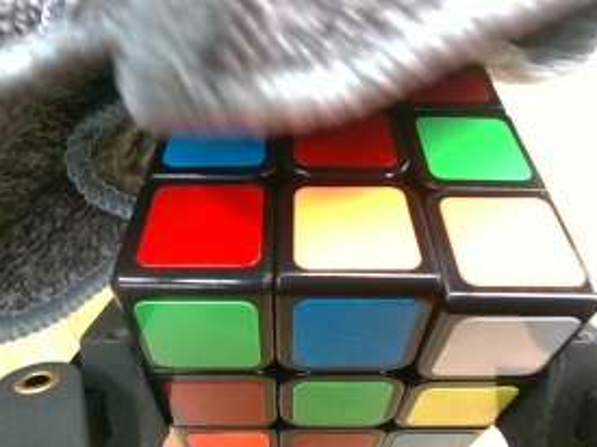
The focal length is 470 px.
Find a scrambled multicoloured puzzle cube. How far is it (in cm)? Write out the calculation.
Position in the image: (352, 287)
Endpoints: (137, 335), (567, 238)
Apparent size = sqrt((567 - 137)^2 + (335 - 238)^2) = 441 px
Real size: about 5.8 cm
Depth = focal length * real size / apparent size = 470 * 5.8 / 441 = 6.2 cm
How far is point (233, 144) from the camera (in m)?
0.07
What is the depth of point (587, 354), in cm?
6.8
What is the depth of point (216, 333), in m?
0.06
